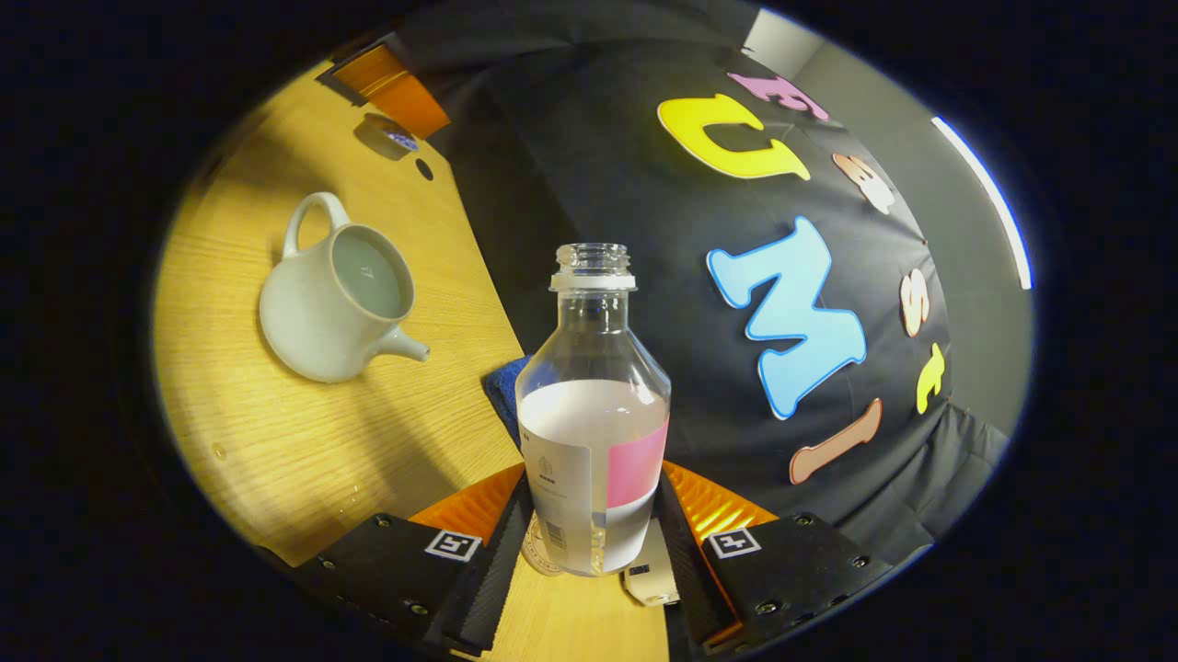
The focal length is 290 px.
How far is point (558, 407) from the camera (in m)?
0.089
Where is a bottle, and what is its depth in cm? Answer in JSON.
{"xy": [591, 382], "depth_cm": 9.0}
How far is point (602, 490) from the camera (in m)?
0.090
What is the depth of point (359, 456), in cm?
11.4
